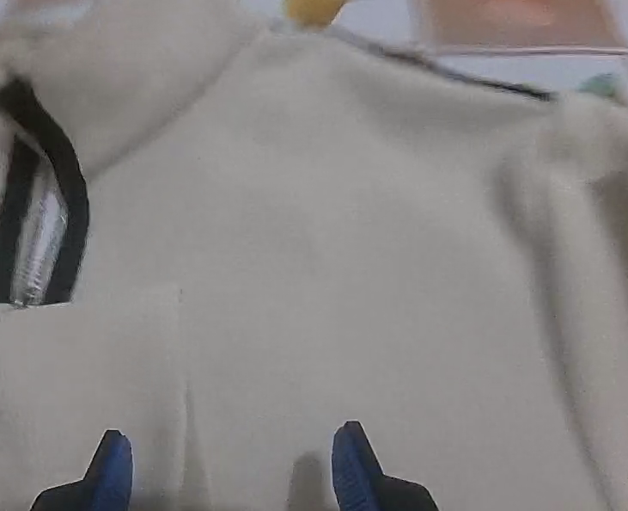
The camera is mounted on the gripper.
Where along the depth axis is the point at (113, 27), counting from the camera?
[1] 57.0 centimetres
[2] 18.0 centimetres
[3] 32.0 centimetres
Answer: [2]
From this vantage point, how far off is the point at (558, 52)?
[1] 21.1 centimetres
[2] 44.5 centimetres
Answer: [1]
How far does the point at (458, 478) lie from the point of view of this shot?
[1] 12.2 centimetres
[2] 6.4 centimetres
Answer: [1]
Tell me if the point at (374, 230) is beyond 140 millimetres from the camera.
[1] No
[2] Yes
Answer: [2]
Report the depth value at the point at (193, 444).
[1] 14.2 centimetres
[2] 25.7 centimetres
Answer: [1]
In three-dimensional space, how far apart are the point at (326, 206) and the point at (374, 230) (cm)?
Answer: 1.9 centimetres.
